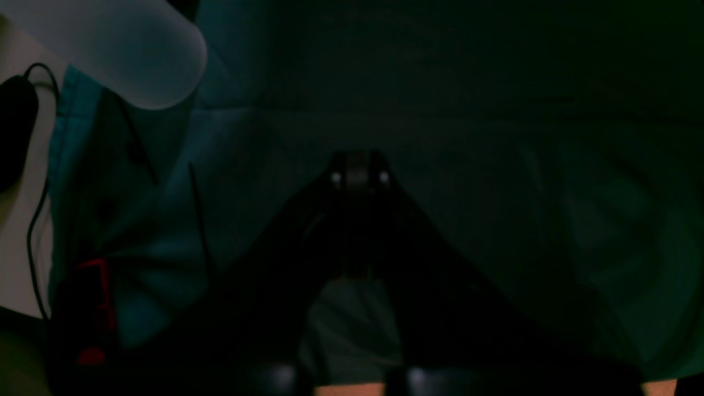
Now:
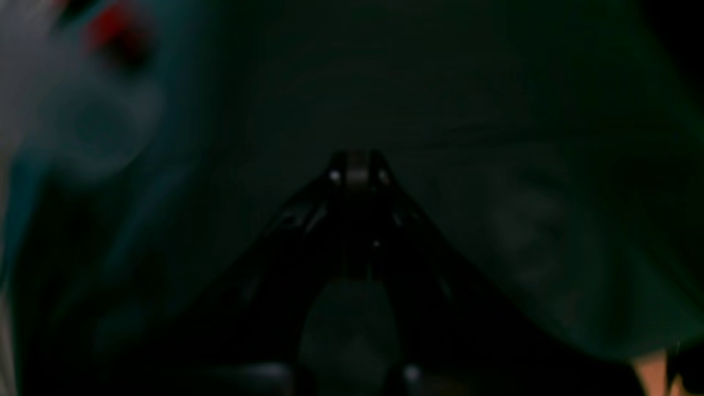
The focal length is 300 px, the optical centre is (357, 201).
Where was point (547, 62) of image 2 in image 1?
[669, 40]
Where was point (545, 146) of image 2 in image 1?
[646, 138]
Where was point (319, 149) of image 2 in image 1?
[385, 108]
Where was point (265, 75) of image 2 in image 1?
[337, 18]
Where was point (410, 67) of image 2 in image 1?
[502, 26]
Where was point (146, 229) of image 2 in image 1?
[201, 167]
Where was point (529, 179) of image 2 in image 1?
[619, 173]
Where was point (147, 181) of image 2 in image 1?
[206, 118]
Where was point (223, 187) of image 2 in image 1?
[280, 135]
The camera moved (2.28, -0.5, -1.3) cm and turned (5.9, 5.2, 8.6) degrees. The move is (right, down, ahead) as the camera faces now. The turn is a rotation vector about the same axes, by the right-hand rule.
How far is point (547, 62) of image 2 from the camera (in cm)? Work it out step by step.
Same point in image 1: (669, 40)
Lens distortion: too large to triangulate
Depth ≈ 24.7 cm
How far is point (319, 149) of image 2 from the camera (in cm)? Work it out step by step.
Same point in image 1: (385, 108)
Lens distortion: small
Without the rotation = (385, 108) rotated by (-5.9, -5.2, -8.6) degrees = (346, 140)
Parallax in x = 346 - 319 = 27 px
Pixels from centre = 346 - 357 = -11 px
Depth = (focal length × move right - pixels from centre × move ahead) / parallax = (300 × 2.28 - (-11) × (-1.3)) / 27 = (684 - 14.3) / 27 = 669.7 / 27 = 24.8 cm
